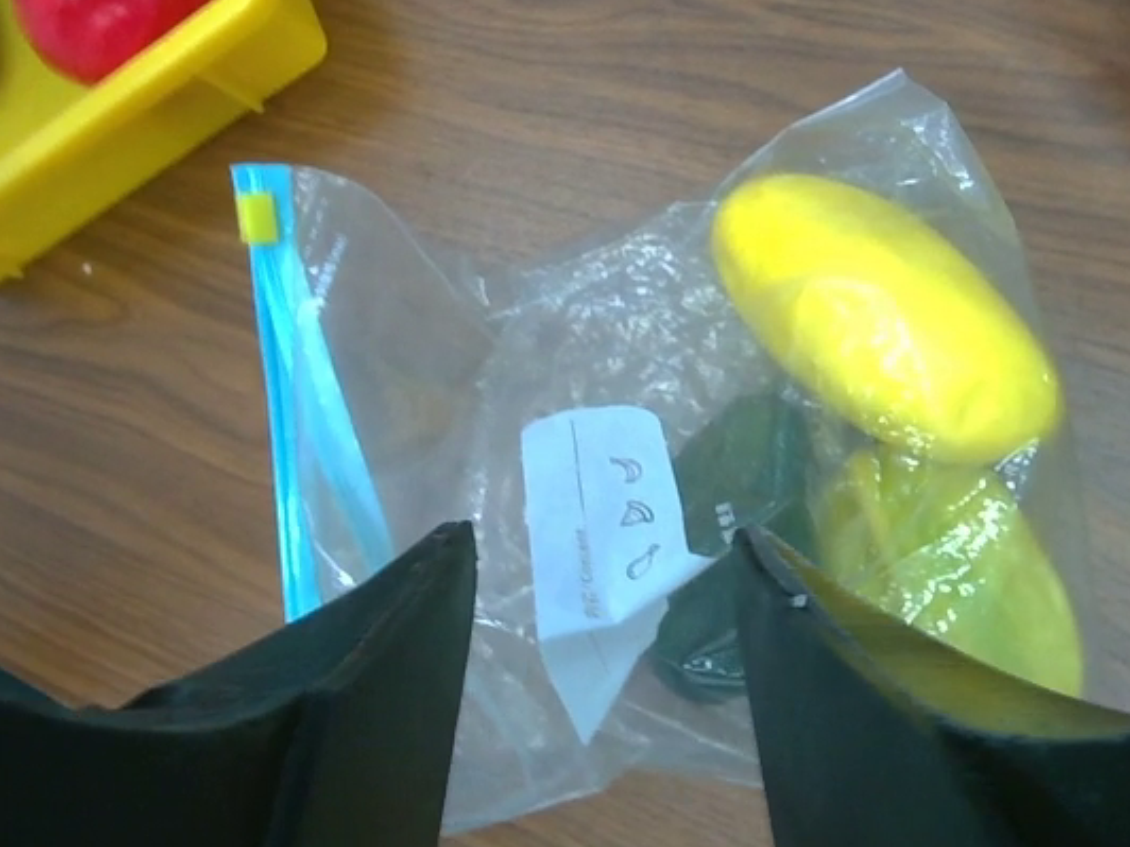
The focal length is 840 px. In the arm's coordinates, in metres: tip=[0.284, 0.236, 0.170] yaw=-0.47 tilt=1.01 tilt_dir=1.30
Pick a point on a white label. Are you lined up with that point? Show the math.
White label: pixel (612, 552)
Going straight down, the gripper lands at: (669, 533)
Gap right in the picture ≈ -0.013 m
Gap up in the picture ≈ -0.005 m
Picture right, in the arm's axes = (cos(yaw), sin(yaw)) = (cos(-0.47), sin(-0.47)) = (0.892, -0.453)
Picture up, in the arm's axes = (-sin(yaw), cos(yaw)) = (0.453, 0.892)
Move = gap right · picture right + gap up · picture up = -0.013 · (0.892, -0.453) + (-0.005) · (0.453, 0.892) = (-0.014, 0.001) m
Goal = tip + move = (0.284, 0.236) + (-0.014, 0.001) = (0.270, 0.237) m
Distance to move = √((-0.014)² + 0.001²) = 0.014 m
Lined up (within 0.02 m)? 0.014 < 0.02, so yes
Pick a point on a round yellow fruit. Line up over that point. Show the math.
Round yellow fruit: pixel (927, 540)
Going straight down, the gripper lands at: (669, 533)
Gap right in the picture ≈ 0.060 m
Gap up in the picture ≈ -0.002 m
Picture right, in the arm's axes = (cos(yaw), sin(yaw)) = (cos(-0.47), sin(-0.47)) = (0.892, -0.453)
Picture up, in the arm's axes = (-sin(yaw), cos(yaw)) = (0.453, 0.892)
Move = gap right · picture right + gap up · picture up = 0.060 · (0.892, -0.453) + (-0.002) · (0.453, 0.892) = (0.053, -0.029) m
Goal = tip + move = (0.284, 0.236) + (0.053, -0.029) = (0.337, 0.207) m
Distance to move = √(0.053² + (-0.029)²) = 0.060 m
Already lined up (within 0.02 m)? 0.060 ≥ 0.02, so no
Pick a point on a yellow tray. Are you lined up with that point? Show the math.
Yellow tray: pixel (22, 160)
Going straight down, the gripper lands at: (669, 533)
Gap right in the picture ≈ -0.263 m
Gap up in the picture ≈ 0.141 m
Picture right, in the arm's axes = (cos(yaw), sin(yaw)) = (cos(-0.47), sin(-0.47)) = (0.892, -0.453)
Picture up, in the arm's axes = (-sin(yaw), cos(yaw)) = (0.453, 0.892)
Move = gap right · picture right + gap up · picture up = -0.263 · (0.892, -0.453) + 0.141 · (0.453, 0.892) = (-0.171, 0.245) m
Goal = tip + move = (0.284, 0.236) + (-0.171, 0.245) = (0.113, 0.481) m
Distance to move = √((-0.171)² + 0.245²) = 0.299 m
Lined up (within 0.02 m)? 0.299 ≥ 0.02, so no
